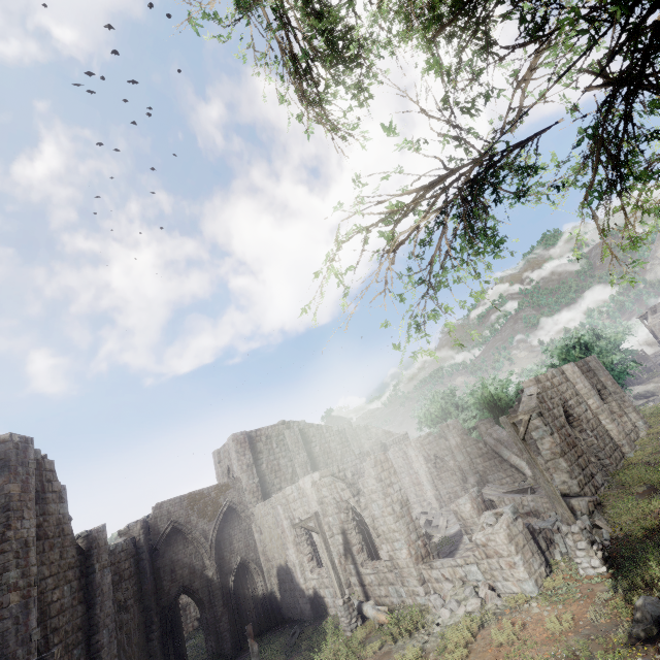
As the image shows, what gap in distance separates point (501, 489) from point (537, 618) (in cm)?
1503

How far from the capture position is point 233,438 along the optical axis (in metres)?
27.8

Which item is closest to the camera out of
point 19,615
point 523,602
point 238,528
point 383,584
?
point 523,602

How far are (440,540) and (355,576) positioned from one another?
5.95 metres

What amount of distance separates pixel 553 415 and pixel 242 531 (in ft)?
73.1

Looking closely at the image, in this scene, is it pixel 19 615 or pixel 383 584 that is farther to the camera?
pixel 383 584

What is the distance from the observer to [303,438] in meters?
31.5

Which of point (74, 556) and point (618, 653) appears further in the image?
point (74, 556)

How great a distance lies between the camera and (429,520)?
76.7 feet

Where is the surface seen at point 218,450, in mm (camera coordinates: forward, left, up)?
(31141, 10559, -11337)

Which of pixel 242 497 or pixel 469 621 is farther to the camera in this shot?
pixel 242 497

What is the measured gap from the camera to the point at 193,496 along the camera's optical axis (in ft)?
77.9

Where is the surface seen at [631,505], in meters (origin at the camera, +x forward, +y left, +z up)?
(12.17, -11.13, -6.49)

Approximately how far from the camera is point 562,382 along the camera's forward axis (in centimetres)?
2009

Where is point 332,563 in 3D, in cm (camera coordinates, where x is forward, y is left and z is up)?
(1516, -12, -1073)

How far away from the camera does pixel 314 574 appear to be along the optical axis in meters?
19.6

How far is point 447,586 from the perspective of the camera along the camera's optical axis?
12.1 meters

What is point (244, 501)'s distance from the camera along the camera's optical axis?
2569 centimetres

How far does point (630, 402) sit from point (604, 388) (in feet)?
6.80

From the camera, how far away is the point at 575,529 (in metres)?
9.99

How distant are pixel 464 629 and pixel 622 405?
21.2 meters

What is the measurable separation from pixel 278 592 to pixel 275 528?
14.5 feet

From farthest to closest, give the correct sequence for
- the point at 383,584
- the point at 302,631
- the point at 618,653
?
the point at 302,631
the point at 383,584
the point at 618,653
